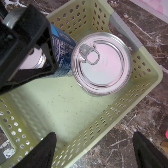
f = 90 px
Find the left/right offset of the basket at (54, 105) relative to the tips of the gripper. Give it in inches. Round it. Answer in a sentence. Answer: The lateral move that lines the hand up with the basket at (54, 105) is 4 inches left.
How far away along the pointing direction is the basket at (54, 105) from the gripper fingertips, in inches? Round it. Answer in a sentence. Answer: The forward offset of the basket at (54, 105) from the gripper's fingertips along the approach axis is 5 inches.
